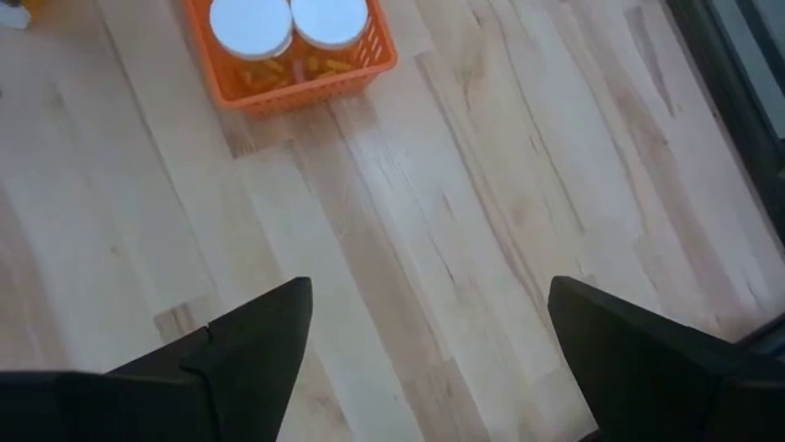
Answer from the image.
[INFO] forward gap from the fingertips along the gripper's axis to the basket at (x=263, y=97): 14.8 cm
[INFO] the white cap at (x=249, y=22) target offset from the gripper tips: 9.3 cm left; 8.4 cm up; 15.4 cm forward
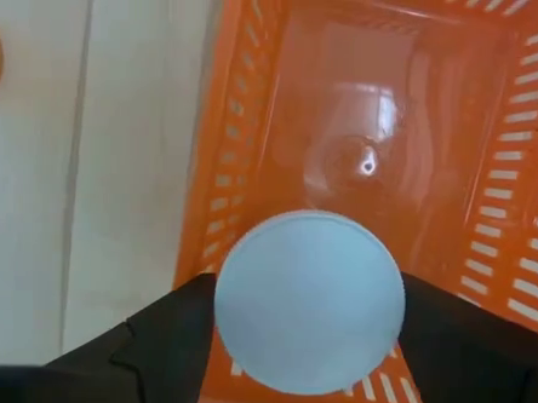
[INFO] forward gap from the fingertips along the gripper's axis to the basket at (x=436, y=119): 6.1 cm
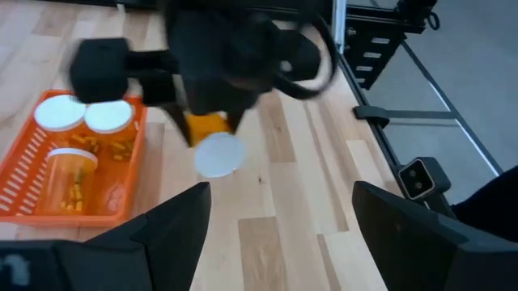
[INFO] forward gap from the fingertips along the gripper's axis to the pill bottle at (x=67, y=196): 12.9 cm
